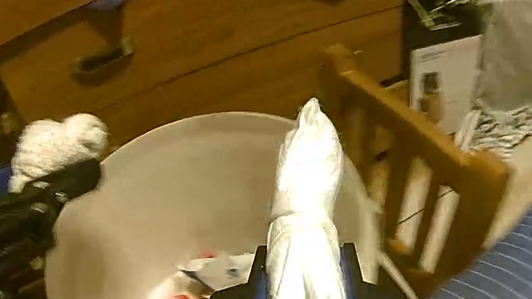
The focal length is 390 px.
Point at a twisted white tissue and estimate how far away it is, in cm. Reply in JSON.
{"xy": [309, 182], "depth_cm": 12.5}
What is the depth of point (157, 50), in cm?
59.0
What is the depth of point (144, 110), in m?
0.638
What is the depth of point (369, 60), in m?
0.839
